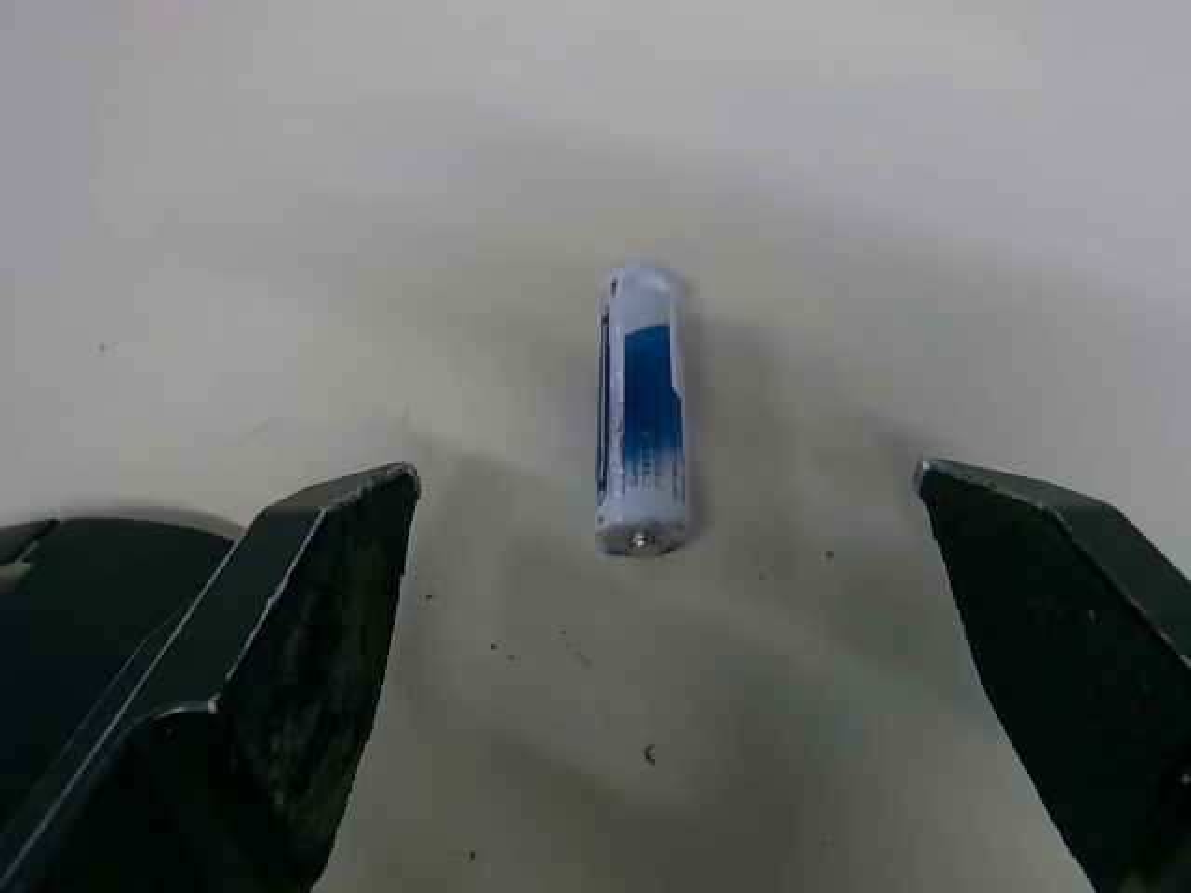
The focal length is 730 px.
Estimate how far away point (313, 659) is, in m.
0.066
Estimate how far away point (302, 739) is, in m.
0.063
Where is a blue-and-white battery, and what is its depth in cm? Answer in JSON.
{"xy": [642, 503], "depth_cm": 10.3}
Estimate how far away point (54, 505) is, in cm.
11.6
